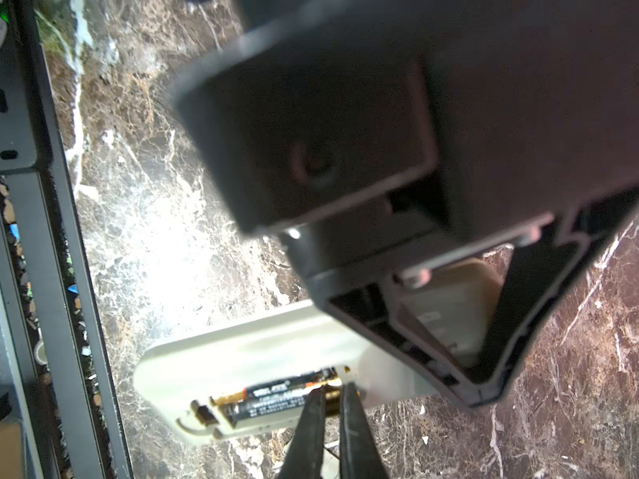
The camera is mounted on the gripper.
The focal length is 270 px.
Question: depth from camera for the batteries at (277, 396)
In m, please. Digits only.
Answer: 0.094

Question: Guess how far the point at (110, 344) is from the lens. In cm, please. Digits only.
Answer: 21.8

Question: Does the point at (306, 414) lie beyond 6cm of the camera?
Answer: yes

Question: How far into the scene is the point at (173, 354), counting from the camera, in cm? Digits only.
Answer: 9.2

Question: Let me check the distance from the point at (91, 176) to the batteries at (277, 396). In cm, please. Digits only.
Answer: 22.6

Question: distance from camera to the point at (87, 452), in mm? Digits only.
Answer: 215

